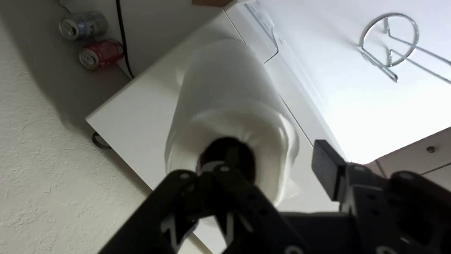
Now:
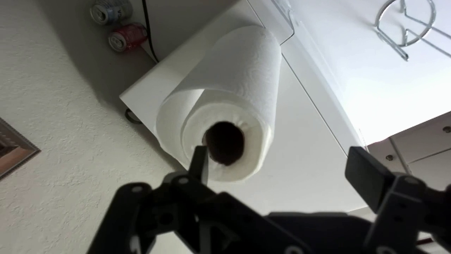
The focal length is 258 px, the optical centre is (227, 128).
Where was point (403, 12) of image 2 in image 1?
[386, 32]
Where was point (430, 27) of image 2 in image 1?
[415, 47]
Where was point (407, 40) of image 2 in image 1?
[392, 60]
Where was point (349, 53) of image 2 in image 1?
[334, 74]
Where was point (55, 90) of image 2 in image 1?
[9, 112]
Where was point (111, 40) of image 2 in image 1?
[82, 57]
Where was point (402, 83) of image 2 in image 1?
[389, 104]
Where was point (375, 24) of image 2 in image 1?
[360, 45]
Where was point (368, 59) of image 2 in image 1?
[353, 79]
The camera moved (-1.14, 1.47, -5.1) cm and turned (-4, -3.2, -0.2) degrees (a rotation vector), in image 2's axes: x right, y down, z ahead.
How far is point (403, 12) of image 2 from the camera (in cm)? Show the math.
Match in image 1: (386, 32)
Lens distortion: small
With the camera's turn undone = (386, 32) rotated by (4, 3.2, 0.2) degrees = (412, 7)
Parallax in x = 412 - 403 = 9 px, too small to triangulate
Depth by eye ≈ 63.4 cm
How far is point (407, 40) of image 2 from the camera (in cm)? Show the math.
Match in image 1: (392, 60)
Lens distortion: small
With the camera's turn undone = (392, 60) rotated by (4, 3.2, 0.2) degrees = (417, 38)
Parallax in x = 417 - 407 = 10 px
Pixels from centre = 417 - 227 = 190 px
Depth = (focal length · move right - pixels from centre · move ahead) / parallax = (258 · (-1.14) - 190 · (-5.1)) / 10 = (-294.12 - (-969)) / 10 = 674.88 / 10 = 67.5 cm
